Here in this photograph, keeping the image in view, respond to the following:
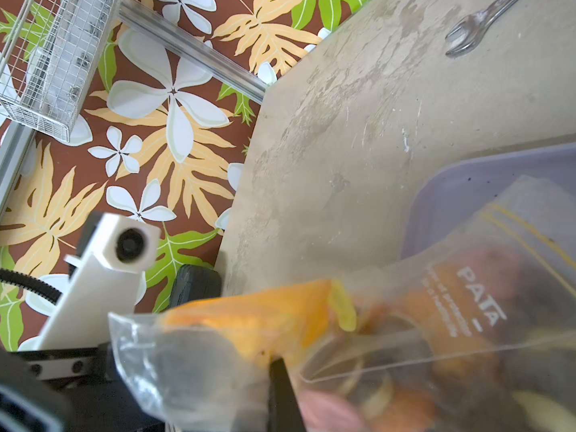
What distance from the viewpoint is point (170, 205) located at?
0.600m

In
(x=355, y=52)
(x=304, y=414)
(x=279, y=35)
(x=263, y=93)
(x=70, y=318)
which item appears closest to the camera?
(x=304, y=414)

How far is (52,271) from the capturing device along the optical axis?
0.483 metres

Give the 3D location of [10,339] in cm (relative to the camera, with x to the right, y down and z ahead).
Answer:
(-51.0, 21.1, 45.1)

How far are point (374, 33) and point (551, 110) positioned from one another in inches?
9.30

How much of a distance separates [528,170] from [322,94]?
0.968 ft

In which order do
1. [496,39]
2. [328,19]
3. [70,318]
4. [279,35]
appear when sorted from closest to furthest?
[70,318] < [496,39] < [328,19] < [279,35]

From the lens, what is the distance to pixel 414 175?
0.237 meters

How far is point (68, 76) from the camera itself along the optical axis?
0.378m

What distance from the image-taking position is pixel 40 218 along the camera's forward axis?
0.472 meters

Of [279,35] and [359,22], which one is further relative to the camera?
[279,35]

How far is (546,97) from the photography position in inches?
6.97

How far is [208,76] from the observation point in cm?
64.3

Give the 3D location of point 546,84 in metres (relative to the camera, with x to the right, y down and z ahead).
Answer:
(0.156, -0.074, 0.180)

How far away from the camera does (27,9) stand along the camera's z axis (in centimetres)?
45.2

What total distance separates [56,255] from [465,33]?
67.8 centimetres

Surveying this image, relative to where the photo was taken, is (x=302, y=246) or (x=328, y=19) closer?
(x=302, y=246)

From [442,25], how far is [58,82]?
1.643 ft

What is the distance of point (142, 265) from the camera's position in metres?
0.175

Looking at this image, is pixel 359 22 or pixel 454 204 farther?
pixel 359 22

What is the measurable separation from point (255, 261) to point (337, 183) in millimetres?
189

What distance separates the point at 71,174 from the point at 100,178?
0.164ft

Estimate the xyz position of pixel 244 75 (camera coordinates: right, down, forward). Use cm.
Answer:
(-10.8, -32.1, 65.8)
